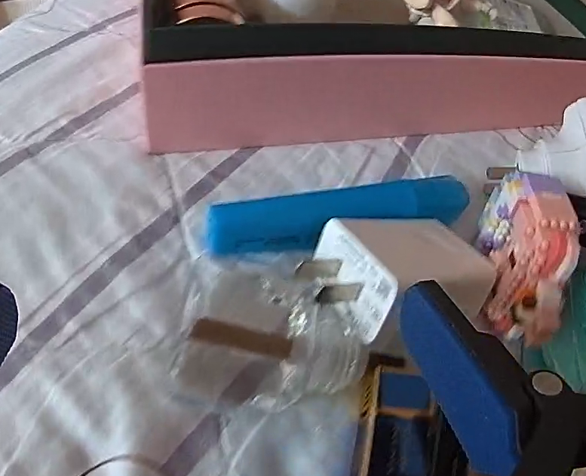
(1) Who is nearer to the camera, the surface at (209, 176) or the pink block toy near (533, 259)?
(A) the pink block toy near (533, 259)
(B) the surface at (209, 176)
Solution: A
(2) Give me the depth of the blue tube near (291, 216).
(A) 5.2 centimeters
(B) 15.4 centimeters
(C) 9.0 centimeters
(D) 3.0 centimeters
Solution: B
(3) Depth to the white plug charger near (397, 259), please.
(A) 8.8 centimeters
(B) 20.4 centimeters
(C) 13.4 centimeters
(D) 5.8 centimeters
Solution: C
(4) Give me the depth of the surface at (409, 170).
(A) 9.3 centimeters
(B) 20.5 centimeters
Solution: B
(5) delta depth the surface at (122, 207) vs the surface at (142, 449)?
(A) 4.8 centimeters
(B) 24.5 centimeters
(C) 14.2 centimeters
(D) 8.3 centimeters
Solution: A
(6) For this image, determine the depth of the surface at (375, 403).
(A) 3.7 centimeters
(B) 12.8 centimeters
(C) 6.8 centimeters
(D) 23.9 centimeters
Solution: B
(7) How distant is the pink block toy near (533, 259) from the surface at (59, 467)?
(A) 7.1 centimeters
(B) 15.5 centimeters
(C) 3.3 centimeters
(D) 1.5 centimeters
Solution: B
